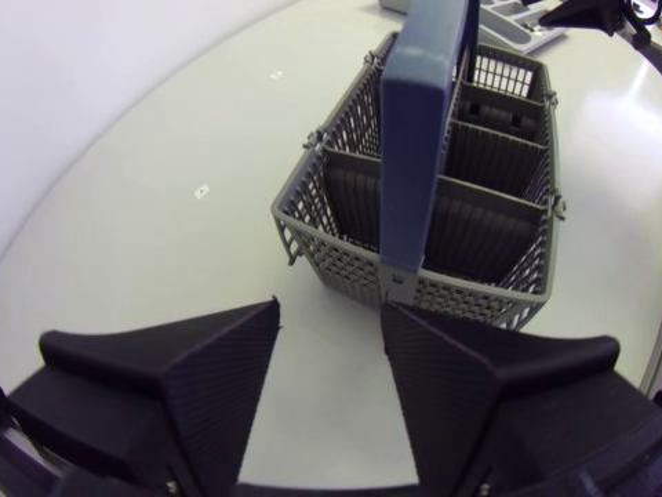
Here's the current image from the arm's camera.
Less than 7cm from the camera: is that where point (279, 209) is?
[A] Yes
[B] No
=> B
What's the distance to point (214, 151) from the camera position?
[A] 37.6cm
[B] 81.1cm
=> A
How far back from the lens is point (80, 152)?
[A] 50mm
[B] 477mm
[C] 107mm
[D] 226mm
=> B
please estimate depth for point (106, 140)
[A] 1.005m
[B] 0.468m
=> B
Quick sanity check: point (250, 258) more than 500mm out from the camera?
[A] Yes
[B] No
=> B
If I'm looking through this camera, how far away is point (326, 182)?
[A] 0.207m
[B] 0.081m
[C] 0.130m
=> A
